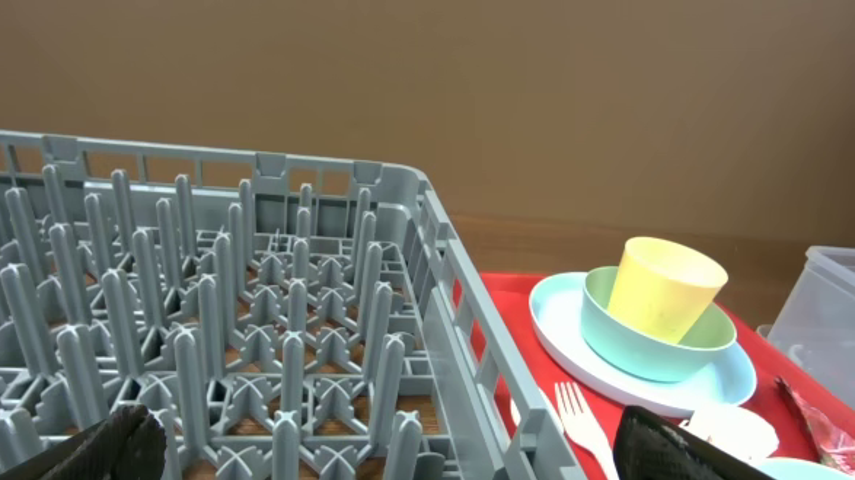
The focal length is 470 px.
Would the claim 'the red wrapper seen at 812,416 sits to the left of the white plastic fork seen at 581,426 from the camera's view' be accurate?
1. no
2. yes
1
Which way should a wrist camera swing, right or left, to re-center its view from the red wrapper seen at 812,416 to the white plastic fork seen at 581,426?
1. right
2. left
2
